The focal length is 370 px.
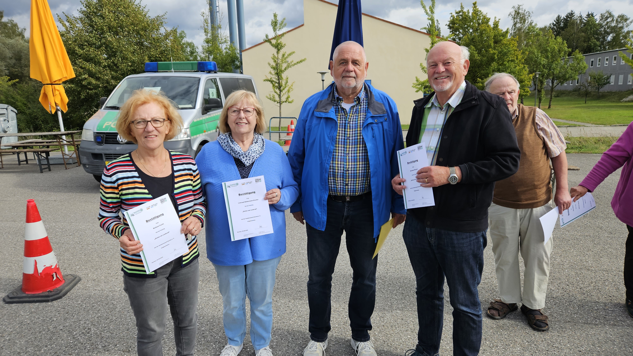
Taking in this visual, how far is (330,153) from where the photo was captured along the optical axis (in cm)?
248

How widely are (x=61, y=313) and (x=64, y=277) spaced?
2.46 feet

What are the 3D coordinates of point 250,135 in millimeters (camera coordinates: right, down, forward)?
(-443, -283, 2455)

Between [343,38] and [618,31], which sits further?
[618,31]

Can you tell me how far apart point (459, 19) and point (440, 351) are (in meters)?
14.6

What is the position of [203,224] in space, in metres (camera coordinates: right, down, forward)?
(-0.68, 0.28, 2.20)

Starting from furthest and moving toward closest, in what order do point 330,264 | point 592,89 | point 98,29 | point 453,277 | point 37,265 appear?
1. point 592,89
2. point 98,29
3. point 37,265
4. point 330,264
5. point 453,277

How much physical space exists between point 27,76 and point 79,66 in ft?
65.6

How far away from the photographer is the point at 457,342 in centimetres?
231

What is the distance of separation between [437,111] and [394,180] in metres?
0.51

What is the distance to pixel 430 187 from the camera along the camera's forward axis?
7.02 ft

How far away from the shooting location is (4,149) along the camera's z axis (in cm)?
1212

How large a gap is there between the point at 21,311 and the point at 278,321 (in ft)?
7.56

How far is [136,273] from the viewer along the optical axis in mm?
2000

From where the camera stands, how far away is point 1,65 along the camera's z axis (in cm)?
3228

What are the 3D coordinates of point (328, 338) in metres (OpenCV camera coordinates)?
(0.10, 1.25, 2.86)

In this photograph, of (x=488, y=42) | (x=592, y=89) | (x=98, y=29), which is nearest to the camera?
(x=488, y=42)

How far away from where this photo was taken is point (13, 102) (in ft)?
67.7

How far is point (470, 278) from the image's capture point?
222cm

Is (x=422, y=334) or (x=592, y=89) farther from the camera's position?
(x=592, y=89)

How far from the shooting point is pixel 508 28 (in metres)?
14.2

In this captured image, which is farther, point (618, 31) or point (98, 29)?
point (618, 31)

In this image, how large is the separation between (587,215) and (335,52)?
17.4 feet
